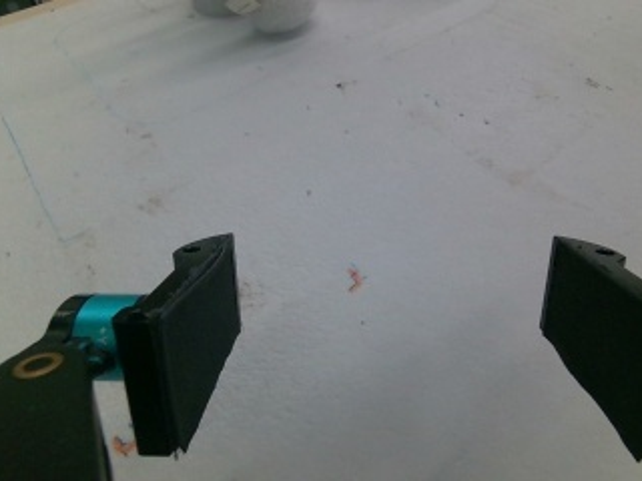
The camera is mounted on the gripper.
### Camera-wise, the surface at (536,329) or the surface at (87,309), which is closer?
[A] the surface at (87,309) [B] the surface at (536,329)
A

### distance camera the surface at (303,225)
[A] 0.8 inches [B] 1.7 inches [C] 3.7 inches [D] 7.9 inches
D

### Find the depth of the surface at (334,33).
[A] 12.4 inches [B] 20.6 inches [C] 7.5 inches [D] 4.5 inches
A

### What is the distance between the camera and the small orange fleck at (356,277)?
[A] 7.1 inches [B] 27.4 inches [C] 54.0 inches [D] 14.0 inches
A

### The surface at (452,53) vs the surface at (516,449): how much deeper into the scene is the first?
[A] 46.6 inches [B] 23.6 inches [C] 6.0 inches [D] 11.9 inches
C

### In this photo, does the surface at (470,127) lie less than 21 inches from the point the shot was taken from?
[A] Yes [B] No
A

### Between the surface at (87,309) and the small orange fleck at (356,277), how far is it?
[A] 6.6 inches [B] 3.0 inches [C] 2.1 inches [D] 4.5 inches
D

